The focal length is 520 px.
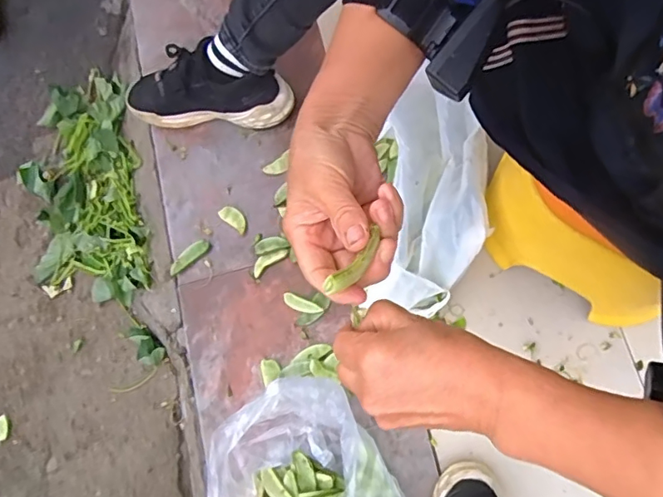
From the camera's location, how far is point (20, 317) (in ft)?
2.903

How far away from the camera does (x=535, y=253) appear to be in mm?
607

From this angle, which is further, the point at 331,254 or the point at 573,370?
the point at 573,370

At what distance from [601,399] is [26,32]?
119.8 cm

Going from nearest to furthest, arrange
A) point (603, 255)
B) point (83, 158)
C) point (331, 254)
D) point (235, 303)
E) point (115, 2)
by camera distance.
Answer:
point (331, 254)
point (603, 255)
point (235, 303)
point (83, 158)
point (115, 2)

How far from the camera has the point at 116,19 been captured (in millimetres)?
1036

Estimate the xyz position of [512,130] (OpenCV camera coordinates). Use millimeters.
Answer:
(154, -99, 437)

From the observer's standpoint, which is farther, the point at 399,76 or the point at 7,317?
the point at 7,317

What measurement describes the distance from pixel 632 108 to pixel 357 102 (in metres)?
0.179

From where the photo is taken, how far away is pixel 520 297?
68.7 centimetres

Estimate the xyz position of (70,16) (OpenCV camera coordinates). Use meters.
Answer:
(-0.523, -0.466, 1.085)

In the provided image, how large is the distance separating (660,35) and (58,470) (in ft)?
3.001

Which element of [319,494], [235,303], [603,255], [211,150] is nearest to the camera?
[603,255]

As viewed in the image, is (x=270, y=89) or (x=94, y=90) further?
(x=94, y=90)

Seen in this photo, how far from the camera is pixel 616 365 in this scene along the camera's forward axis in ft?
2.094

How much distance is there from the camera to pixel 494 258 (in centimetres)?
70.0

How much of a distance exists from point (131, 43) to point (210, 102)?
0.296 m

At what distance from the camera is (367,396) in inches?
12.25

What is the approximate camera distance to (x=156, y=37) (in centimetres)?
90.7

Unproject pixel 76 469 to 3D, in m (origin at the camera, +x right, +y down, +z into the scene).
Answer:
(-0.386, 0.338, 0.802)

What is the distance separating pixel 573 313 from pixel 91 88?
90.9 centimetres

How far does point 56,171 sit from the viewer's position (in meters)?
0.924

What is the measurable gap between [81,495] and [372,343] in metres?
0.698
